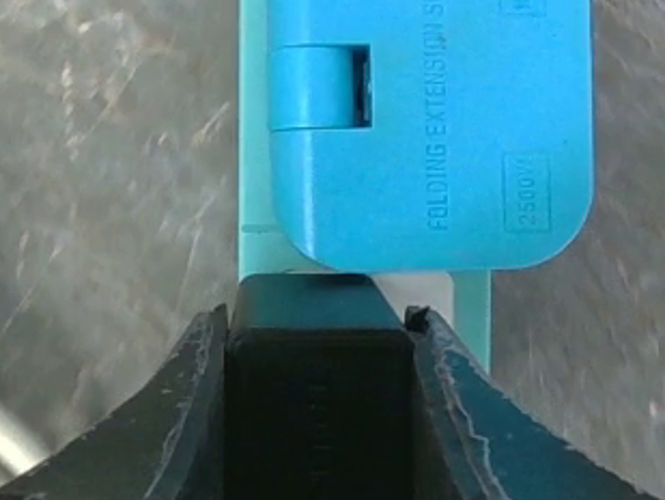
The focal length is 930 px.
The depth of the point at (554, 46) is 0.152 meters.
Weighing the point at (403, 76) against the point at (493, 393) for camera distance, the nearer is the point at (493, 393).
The point at (465, 259) sits 0.156 meters from the camera.
In this photo, of the point at (326, 225) and the point at (220, 470), the one closer to the camera is the point at (220, 470).
As far as I can tell, the point at (237, 429) is 0.114 meters from the camera.
